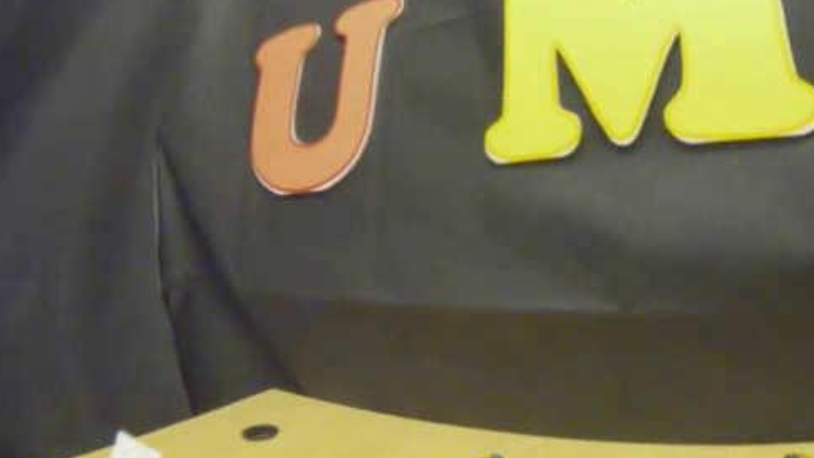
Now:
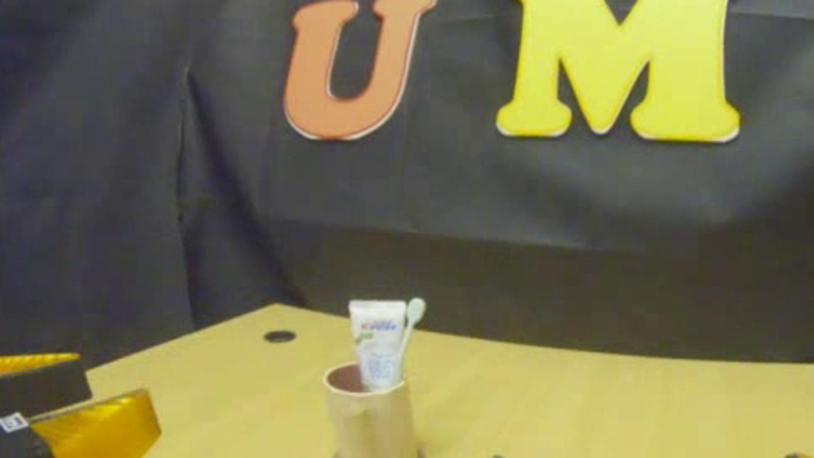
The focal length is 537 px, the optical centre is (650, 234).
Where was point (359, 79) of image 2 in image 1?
[324, 114]
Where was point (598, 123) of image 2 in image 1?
[620, 129]
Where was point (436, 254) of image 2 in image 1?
[435, 328]
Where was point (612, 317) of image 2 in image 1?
[676, 400]
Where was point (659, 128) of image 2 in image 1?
[706, 126]
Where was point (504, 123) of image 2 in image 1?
[496, 146]
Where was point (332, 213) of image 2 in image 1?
[312, 282]
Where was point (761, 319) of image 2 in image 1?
out of view
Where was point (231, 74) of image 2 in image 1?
[201, 127]
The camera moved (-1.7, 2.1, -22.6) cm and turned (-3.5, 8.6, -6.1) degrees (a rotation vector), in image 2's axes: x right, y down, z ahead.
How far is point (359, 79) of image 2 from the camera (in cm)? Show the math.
Same point in image 1: (324, 114)
Lens distortion: too large to triangulate
Estimated depth ≈ 73.0 cm
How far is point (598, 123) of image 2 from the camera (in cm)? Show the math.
Same point in image 1: (620, 129)
Lens distortion: too large to triangulate
Estimated depth ≈ 71.0 cm
